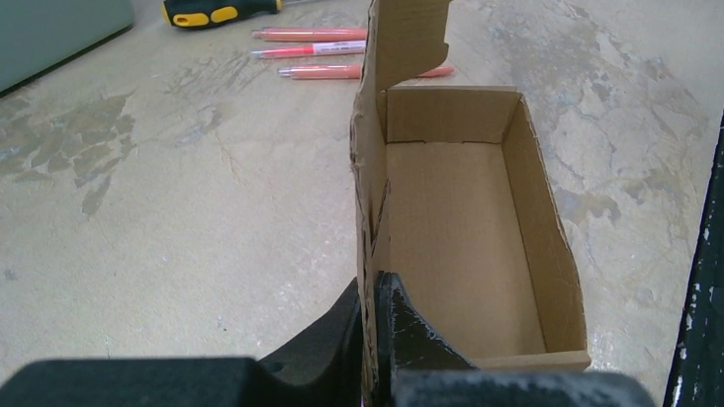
Input: How much do the fingers need to go left or right to get in line with the black-and-yellow-handled screwdriver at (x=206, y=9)?
[A] 163mm right [B] 163mm left
Output: [B] 163mm left
Input: What's the along-axis gap between the gripper tips and the plain brown thin-cardboard paper box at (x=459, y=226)?
[A] 179mm [B] 99mm [C] 325mm [D] 55mm
Output: [B] 99mm
Input: Would a 800mm advance of the TCP along its approach vector fall short of the black-and-yellow-handled screwdriver?
[A] Yes [B] No
Output: [B] No
Input: The plain brown thin-cardboard paper box, left or right of the fingertips, and how much?
[A] 47mm right [B] 47mm left
Output: [A] 47mm right
